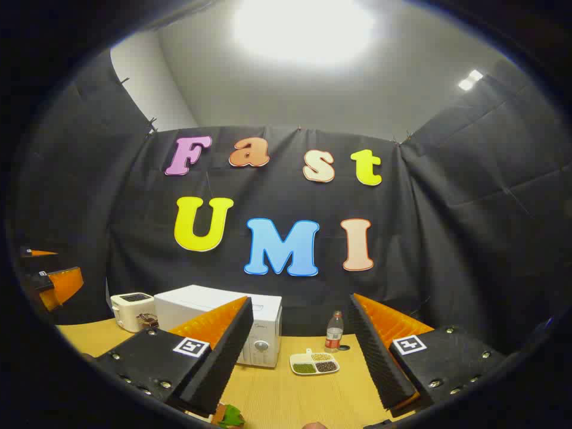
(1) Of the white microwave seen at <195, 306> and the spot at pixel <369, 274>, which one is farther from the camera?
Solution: spot at pixel <369, 274>
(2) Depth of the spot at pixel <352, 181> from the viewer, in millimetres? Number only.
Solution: 1018
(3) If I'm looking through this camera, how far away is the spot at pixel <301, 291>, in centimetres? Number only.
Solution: 82.8
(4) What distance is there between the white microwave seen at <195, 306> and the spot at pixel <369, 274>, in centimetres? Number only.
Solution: 79.7
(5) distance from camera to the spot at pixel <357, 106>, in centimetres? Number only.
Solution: 193.3
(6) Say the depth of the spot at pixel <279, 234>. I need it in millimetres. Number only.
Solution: 911
